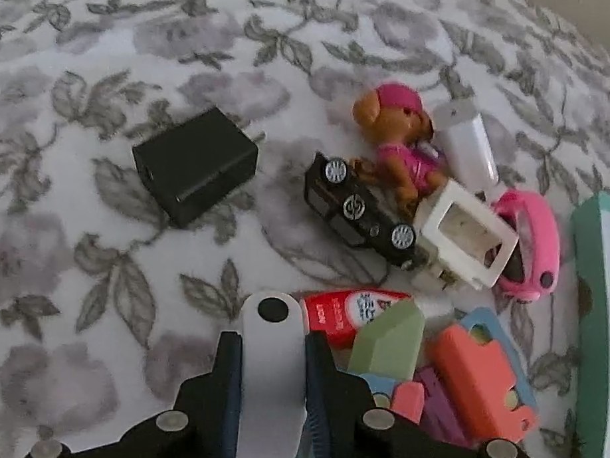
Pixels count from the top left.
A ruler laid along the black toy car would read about 68mm.
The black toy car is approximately 25mm in width.
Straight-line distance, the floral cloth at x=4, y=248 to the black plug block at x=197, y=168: 117mm.
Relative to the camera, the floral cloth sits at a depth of 191mm.
